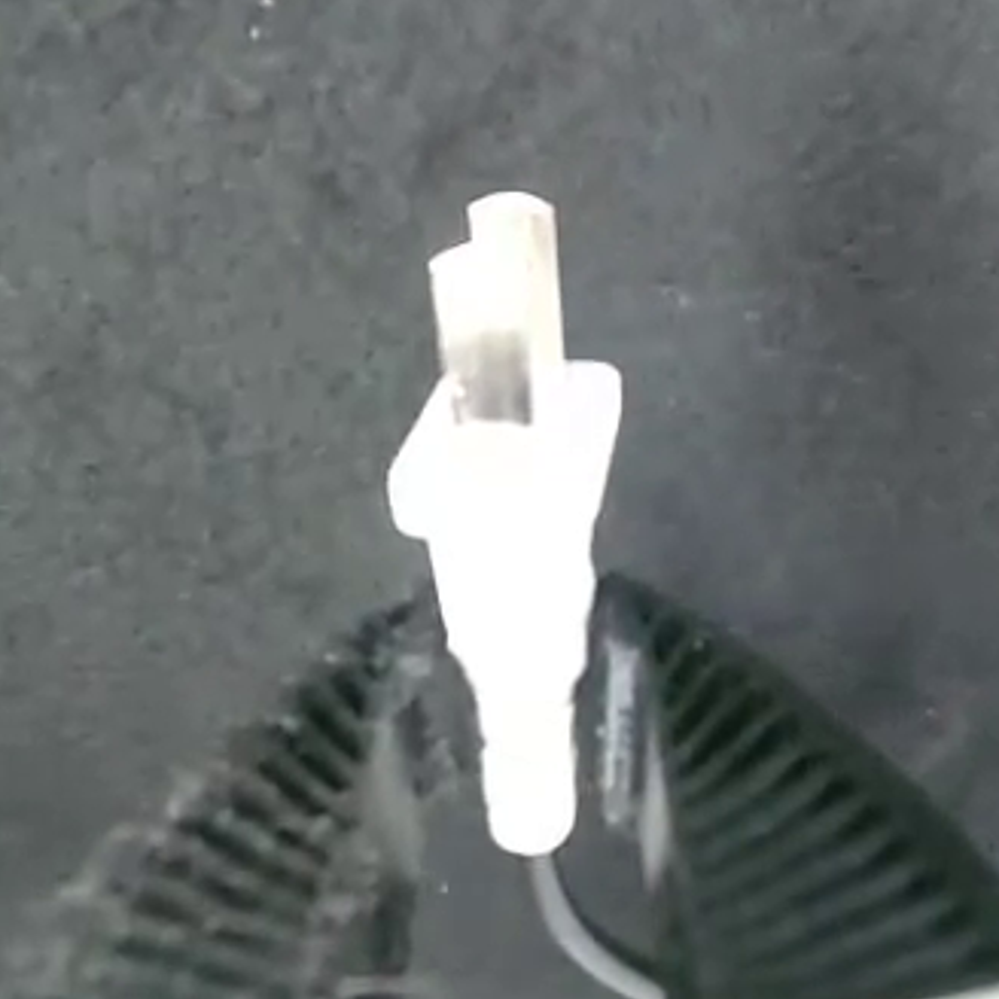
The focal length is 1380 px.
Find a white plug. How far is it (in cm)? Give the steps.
Location: (497, 479)
Endpoints: (394, 509), (593, 532)
Size in pixels = √((593 − 394)² + (532 − 509)²) = 200 px
Real size ≈ 1.6 cm
Distance from the camera = focal length × real size ÷ size in pixels = 1380 × 1.6 ÷ 200 = 11.0 cm
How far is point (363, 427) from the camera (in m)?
0.16
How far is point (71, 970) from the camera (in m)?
0.08
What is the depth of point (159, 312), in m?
0.15
